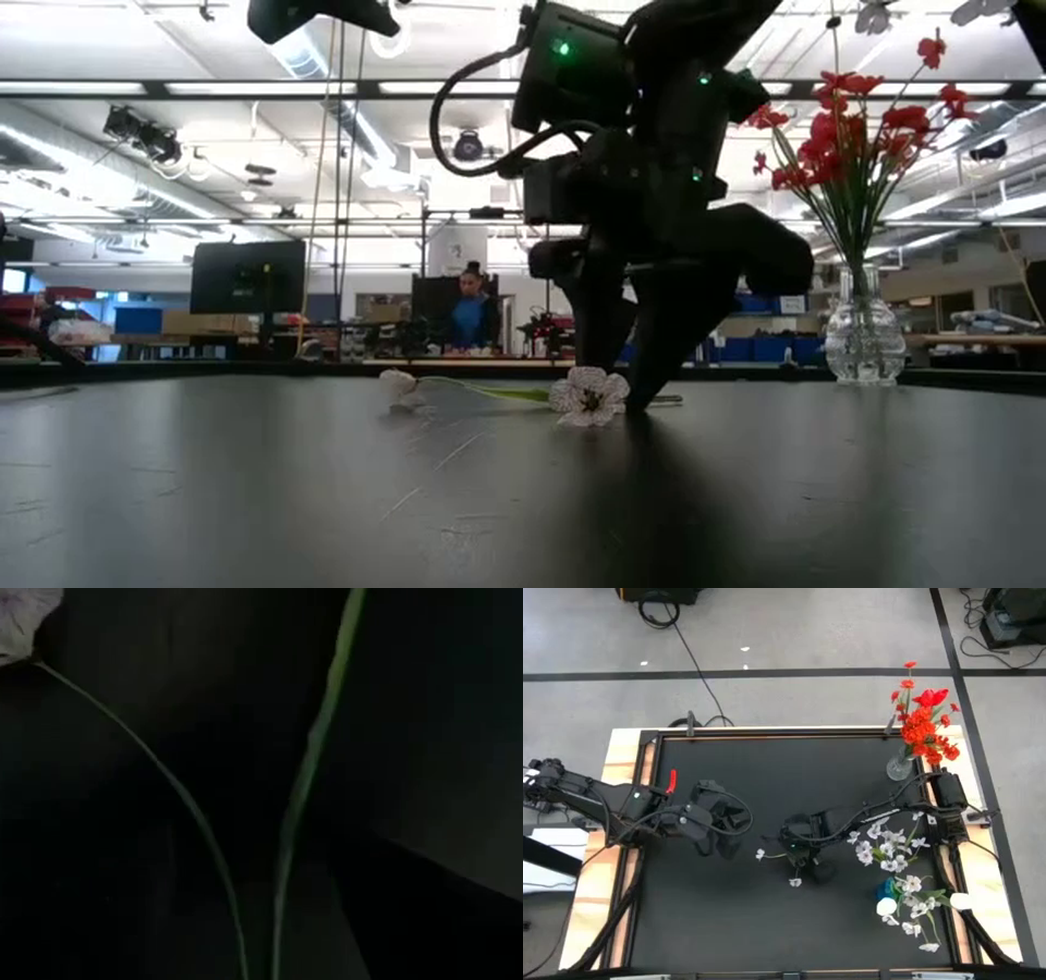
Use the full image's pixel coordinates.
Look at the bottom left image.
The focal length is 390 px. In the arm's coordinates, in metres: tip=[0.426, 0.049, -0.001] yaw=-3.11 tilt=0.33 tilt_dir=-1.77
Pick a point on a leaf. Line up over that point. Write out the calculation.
Leaf: pixel (318, 740)
Spot straight below the gripper: (256, 833)
Error right in the image ≈ 0.017 m
Error up in the image ≈ 0.025 m
Image right, in the arm's axes = (cos(yaw), sin(yaw)) = (cos(-3.11), sin(-3.11)) = (-1.000, -0.032)
Image up, in the arm's axes = (-sin(yaw), cos(yaw)) = (0.032, -1.000)
Move = error right × image right + error up × image up = 0.017 × (-1.000, -0.032) + 0.025 × (0.032, -1.000) = (-0.016, -0.026) m
Goal = tip + move = (0.426, 0.049) + (-0.016, -0.026) = (0.410, 0.023) m
Length of the move = √((-0.016)² + (-0.026)²) = 0.031 m
Lined up to begin with (within 0.02 m)? 0.031 ≥ 0.02, so no
